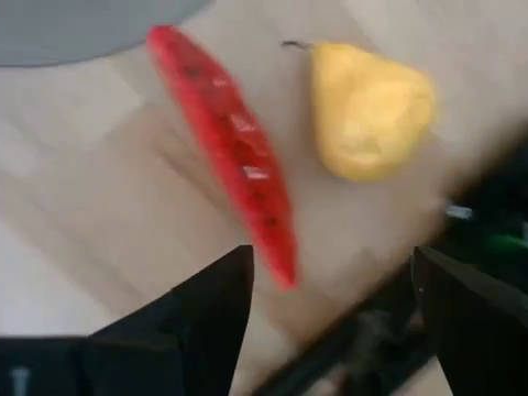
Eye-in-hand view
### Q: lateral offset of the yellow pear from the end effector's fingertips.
Measured sideways from the fingers, the position of the yellow pear is 2.6 cm to the right.

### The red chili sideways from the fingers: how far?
Taken left-right from the claw, the red chili is located 3.9 cm to the left.

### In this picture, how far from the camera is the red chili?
Measured from the camera, the red chili is 18.9 cm away.

